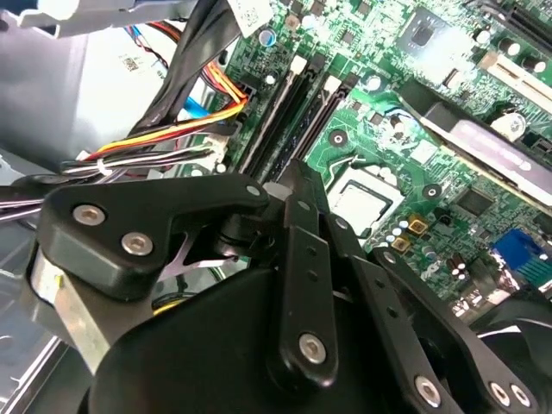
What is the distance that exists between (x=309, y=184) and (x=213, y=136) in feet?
0.257

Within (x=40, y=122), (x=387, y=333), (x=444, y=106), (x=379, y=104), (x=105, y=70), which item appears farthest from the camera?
(x=40, y=122)

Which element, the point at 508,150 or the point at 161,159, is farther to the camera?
the point at 161,159

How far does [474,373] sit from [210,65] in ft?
0.499

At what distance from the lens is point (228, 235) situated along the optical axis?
11.3 centimetres

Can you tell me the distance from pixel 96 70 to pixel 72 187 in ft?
0.604

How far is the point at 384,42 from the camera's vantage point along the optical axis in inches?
7.29

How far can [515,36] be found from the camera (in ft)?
0.574

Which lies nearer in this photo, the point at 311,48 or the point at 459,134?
the point at 459,134

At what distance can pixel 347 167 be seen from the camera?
221mm

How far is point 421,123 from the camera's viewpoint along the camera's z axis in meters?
0.156

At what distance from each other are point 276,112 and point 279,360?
16.0cm

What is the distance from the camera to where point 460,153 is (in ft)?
0.467

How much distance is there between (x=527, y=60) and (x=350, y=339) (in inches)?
7.31

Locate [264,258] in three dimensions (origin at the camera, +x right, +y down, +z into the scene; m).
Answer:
(-0.004, 0.018, 0.115)

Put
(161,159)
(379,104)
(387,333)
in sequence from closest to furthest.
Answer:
(387,333), (161,159), (379,104)

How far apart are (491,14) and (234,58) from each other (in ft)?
0.448

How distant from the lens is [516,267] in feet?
0.735

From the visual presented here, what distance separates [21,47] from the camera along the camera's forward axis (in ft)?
0.728

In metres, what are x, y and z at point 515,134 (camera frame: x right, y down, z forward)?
(0.142, -0.041, 0.199)

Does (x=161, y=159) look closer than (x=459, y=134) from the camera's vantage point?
No

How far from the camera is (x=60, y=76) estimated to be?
0.751ft

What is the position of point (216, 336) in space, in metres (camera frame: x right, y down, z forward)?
(-0.011, 0.026, 0.066)
